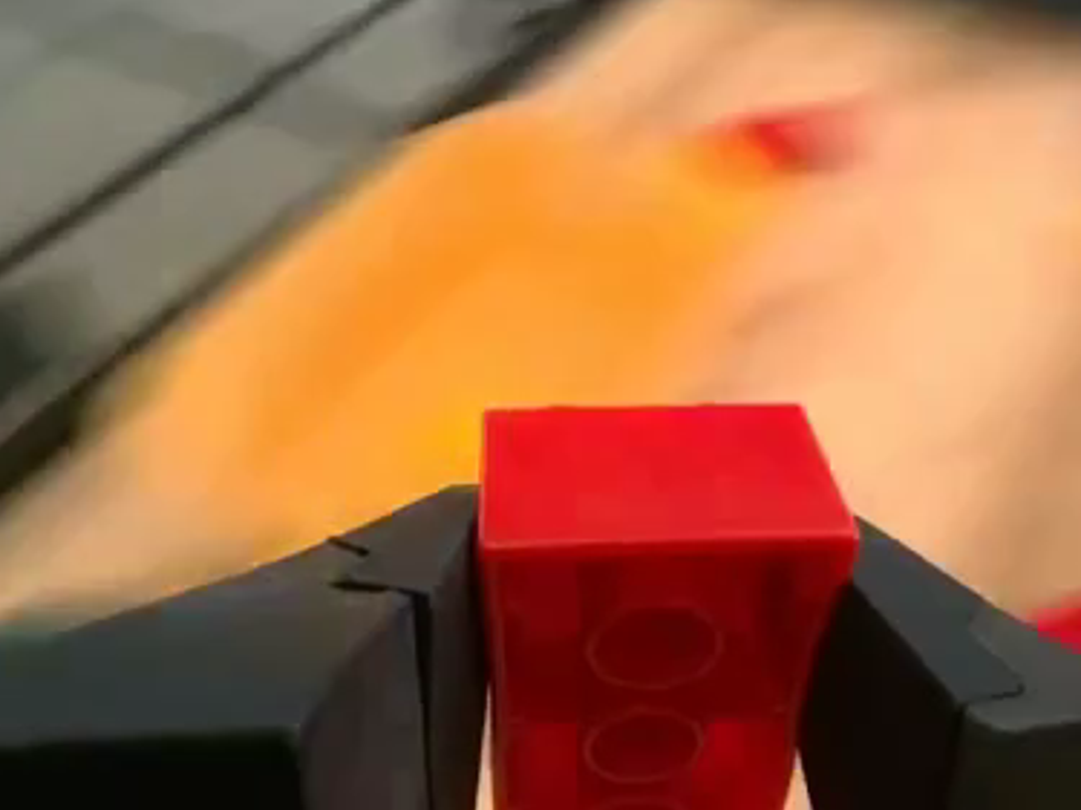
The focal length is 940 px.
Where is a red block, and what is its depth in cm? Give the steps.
Location: (647, 572)
Opposite edges: (488, 644), (817, 644)
Span in the image = 817 - 488 = 329 px
True span ≈ 3.0 cm
Depth = focal length × true span / span in the image = 940 × 3.0 / 329 = 8.6 cm
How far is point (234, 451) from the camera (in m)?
0.334
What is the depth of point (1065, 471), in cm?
35.0
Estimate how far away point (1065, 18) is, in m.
0.549
